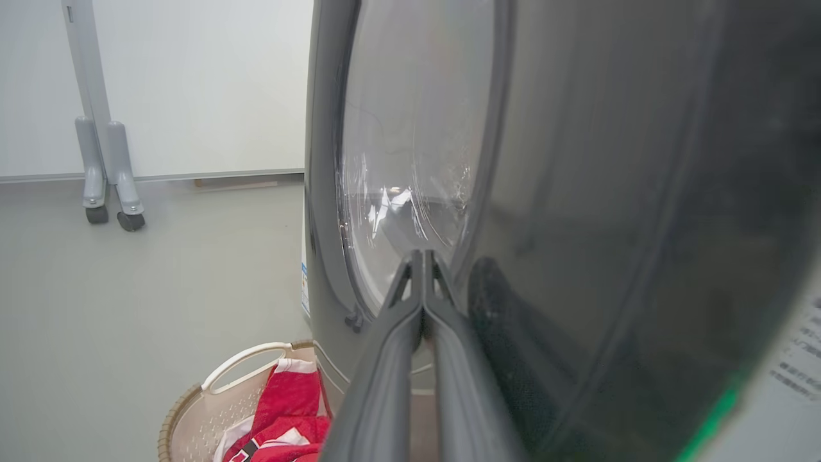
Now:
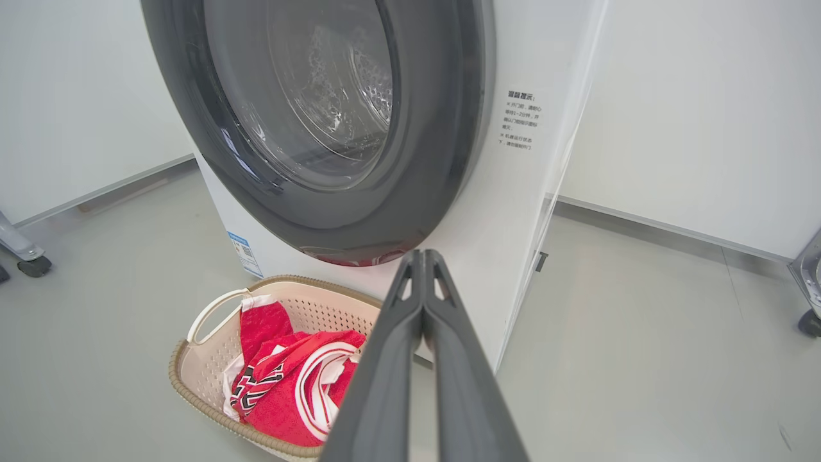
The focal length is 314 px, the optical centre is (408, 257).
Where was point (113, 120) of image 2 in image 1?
[254, 120]
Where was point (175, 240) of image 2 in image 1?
[256, 244]
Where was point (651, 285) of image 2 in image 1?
out of view
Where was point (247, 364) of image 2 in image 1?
[252, 436]
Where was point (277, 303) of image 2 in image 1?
[314, 374]
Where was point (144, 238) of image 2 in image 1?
[232, 231]
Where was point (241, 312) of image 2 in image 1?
[273, 371]
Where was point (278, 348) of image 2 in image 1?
[292, 432]
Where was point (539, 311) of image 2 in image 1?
out of view
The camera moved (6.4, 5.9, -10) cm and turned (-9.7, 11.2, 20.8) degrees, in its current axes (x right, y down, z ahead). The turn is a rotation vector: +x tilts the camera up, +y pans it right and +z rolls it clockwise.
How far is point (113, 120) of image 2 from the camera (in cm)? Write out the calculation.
In image 1: (254, 120)
Lens distortion: too large to triangulate
Depth by eye ≈ 88.7 cm
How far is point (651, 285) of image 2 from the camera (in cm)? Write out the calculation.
In image 1: out of view, so can't triangulate
Depth by eye ≈ 70.9 cm
